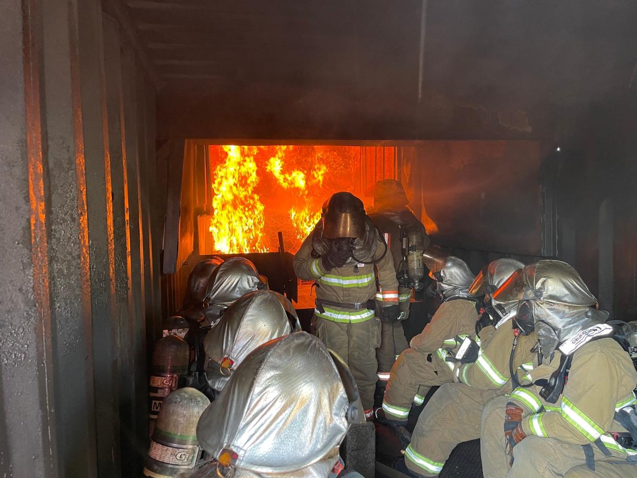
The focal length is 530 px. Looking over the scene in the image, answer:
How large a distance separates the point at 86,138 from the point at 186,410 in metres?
1.41

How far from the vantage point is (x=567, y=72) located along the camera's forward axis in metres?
5.00

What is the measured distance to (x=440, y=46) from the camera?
4625 mm

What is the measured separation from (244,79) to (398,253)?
2680mm

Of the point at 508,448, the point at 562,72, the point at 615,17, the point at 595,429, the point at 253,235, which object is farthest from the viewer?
the point at 253,235

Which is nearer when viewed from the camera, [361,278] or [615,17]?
[615,17]

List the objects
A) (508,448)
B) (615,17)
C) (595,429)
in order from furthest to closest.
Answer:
(615,17), (508,448), (595,429)

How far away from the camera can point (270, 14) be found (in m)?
3.80

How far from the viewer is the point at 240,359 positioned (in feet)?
8.23

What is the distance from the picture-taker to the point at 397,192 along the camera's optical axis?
665 centimetres

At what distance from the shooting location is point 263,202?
12383mm

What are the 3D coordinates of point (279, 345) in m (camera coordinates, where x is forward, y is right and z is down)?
(1.78, -0.13, 0.36)

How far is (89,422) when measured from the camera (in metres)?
2.45

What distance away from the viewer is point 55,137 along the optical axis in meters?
2.14

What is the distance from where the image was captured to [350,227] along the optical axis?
4922 millimetres

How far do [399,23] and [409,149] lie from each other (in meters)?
5.11

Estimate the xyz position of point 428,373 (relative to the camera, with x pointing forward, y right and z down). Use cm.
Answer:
(455, 93, 114)

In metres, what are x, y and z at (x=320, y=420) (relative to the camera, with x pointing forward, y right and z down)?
(1.68, 0.01, 0.57)

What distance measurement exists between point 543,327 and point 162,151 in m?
3.81

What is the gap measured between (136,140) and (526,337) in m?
3.15

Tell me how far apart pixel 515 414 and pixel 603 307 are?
8.57 feet

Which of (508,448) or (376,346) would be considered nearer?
(508,448)
